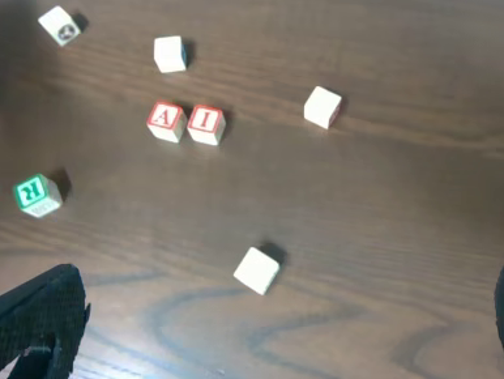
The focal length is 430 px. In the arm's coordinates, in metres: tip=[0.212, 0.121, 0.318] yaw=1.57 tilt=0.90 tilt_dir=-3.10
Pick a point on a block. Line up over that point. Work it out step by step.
Block: pixel (166, 118)
Going straight down, the gripper lands at: (304, 342)
Gap right in the picture ~ -0.144 m
Gap up in the picture ~ 0.217 m
Picture right, in the arm's axes = (cos(yaw), sin(yaw)) = (cos(1.57), sin(1.57)) = (0.001, 1.000)
Picture up, in the arm's axes = (-sin(yaw), cos(yaw)) = (-1.000, 0.001)
Move = gap right * picture right + gap up * picture up = -0.144 * (0.001, 1.000) + 0.217 * (-1.000, 0.001) = (-0.217, -0.144) m
Target = tip + move = (0.212, 0.121) + (-0.217, -0.144) = (-0.005, -0.023) m
Distance to move = sqrt((-0.217)**2 + (-0.144)**2) = 0.260 m
Lined up to begin with (within 0.02 m)? 0.260 >= 0.02, so no
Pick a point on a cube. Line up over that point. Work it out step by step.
Cube: pixel (35, 191)
Going straight down, the gripper lands at: (304, 342)
Gap right in the picture ~ -0.269 m
Gap up in the picture ~ 0.135 m
Picture right, in the arm's axes = (cos(yaw), sin(yaw)) = (cos(1.57), sin(1.57)) = (0.001, 1.000)
Picture up, in the arm's axes = (-sin(yaw), cos(yaw)) = (-1.000, 0.001)
Move = gap right * picture right + gap up * picture up = -0.269 * (0.001, 1.000) + 0.135 * (-1.000, 0.001) = (-0.135, -0.269) m
Target = tip + move = (0.212, 0.121) + (-0.135, -0.269) = (0.077, -0.148) m
Distance to move = sqrt((-0.135)**2 + (-0.269)**2) = 0.301 m
Lined up to begin with (within 0.02 m)? 0.301 >= 0.02, so no
